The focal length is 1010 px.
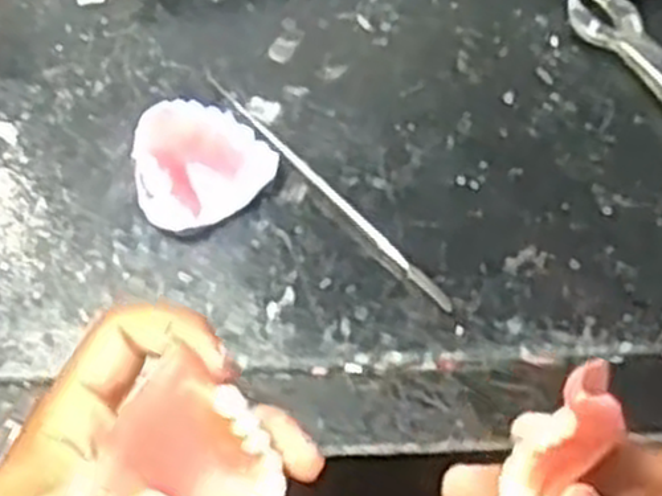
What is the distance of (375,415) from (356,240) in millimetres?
78

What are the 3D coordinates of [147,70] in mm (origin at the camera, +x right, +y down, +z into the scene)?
(-90, -87, 488)

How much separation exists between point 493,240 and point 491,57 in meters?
0.098

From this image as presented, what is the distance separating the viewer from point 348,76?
19.45 inches

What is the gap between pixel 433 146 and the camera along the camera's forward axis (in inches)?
18.95

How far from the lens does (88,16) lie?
50.2 cm

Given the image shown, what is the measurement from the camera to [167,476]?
12.38 inches

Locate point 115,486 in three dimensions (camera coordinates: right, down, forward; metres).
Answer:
(-0.062, 0.069, 0.298)

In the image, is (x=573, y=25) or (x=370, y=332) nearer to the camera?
(x=370, y=332)

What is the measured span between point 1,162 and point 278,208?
5.22 inches

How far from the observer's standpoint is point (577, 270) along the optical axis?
46.0 centimetres

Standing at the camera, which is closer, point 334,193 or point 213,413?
point 213,413

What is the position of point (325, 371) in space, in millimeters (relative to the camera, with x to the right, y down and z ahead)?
(-3, 51, 436)

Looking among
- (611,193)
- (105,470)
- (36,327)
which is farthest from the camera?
(611,193)

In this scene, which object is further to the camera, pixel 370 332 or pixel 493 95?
pixel 493 95

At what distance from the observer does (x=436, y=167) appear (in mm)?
477

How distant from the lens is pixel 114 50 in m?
0.493

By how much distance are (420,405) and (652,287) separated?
0.370ft

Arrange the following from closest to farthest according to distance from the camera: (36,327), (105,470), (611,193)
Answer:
(105,470) < (36,327) < (611,193)

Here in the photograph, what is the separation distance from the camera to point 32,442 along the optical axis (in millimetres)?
331

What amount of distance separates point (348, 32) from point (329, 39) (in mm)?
11

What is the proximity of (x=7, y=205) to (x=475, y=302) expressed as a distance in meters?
0.213

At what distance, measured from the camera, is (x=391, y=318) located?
0.446 metres
